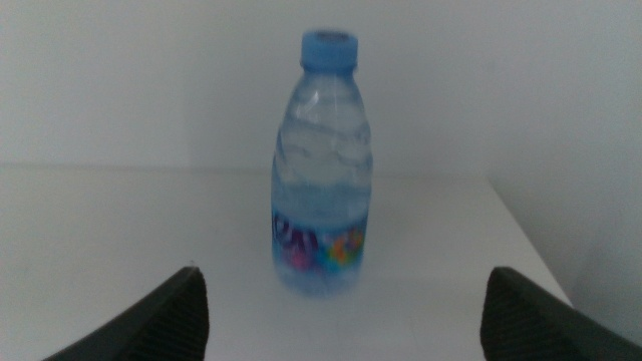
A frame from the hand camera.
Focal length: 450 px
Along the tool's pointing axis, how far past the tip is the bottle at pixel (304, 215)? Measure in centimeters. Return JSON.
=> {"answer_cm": 15.2}
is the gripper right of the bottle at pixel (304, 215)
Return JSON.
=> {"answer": true}
